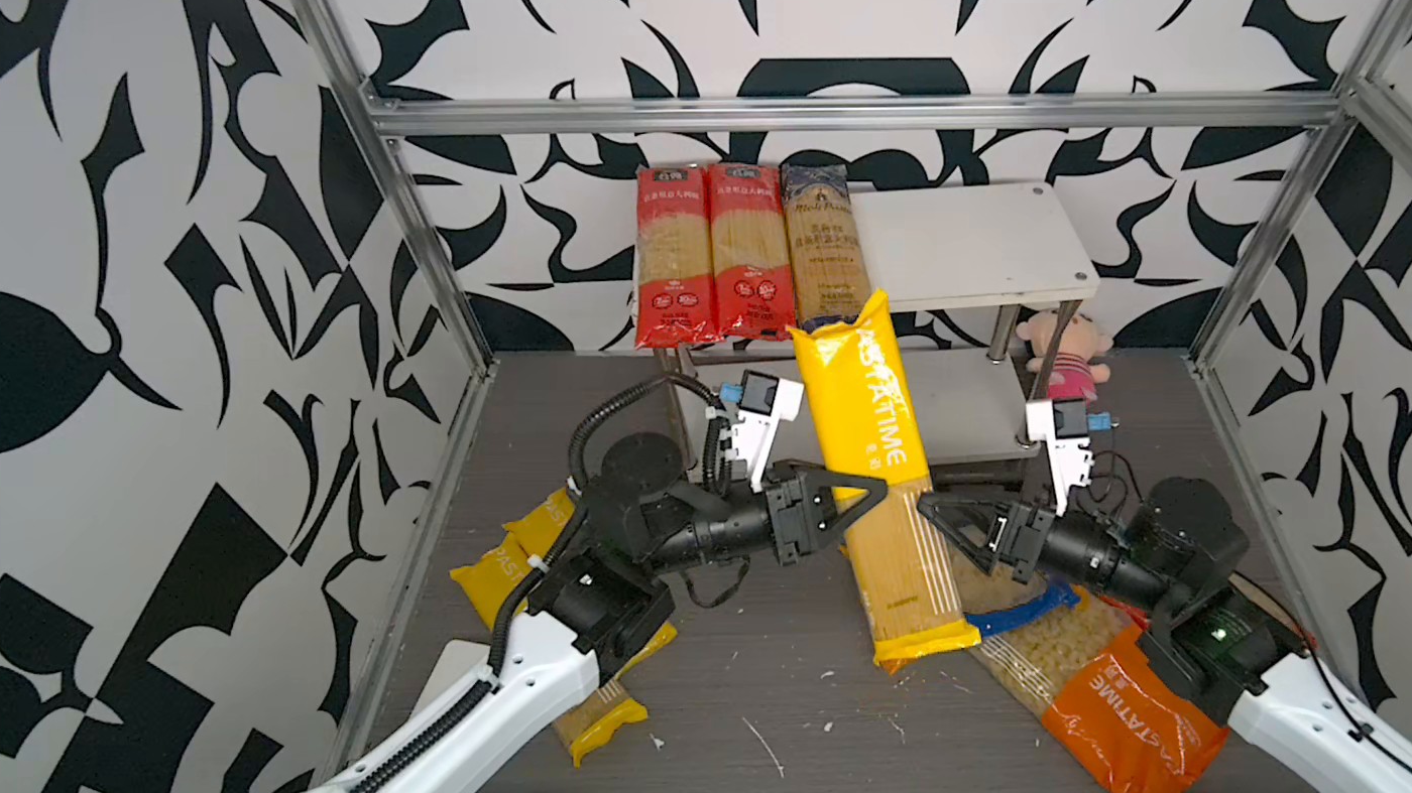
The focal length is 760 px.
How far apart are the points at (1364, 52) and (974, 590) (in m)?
0.787
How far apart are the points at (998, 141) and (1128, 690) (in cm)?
70.2
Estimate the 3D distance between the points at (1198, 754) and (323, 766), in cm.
98.1
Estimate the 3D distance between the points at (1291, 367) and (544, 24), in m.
1.078
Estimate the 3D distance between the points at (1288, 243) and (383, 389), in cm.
127.2
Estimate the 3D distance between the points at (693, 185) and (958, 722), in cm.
69.9
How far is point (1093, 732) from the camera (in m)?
0.830
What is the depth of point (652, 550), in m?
0.544
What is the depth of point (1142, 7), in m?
0.886
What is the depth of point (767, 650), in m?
0.926
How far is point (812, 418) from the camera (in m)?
0.616
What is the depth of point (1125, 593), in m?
0.590
